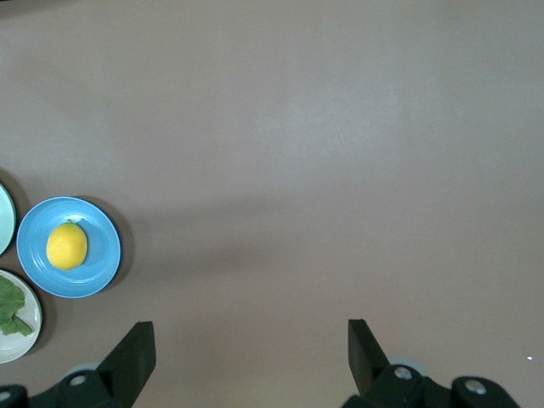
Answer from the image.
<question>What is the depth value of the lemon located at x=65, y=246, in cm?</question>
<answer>It's 57.9 cm away.</answer>
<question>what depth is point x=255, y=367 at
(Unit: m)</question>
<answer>Roughly 0.660 m.</answer>
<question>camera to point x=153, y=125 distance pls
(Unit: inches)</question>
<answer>I'd say 23.8 in.</answer>
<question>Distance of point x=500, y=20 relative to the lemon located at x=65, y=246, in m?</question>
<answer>Around 0.858 m.</answer>
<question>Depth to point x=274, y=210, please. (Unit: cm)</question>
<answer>The depth is 62.0 cm.</answer>
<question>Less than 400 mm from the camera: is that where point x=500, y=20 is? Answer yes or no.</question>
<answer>No</answer>
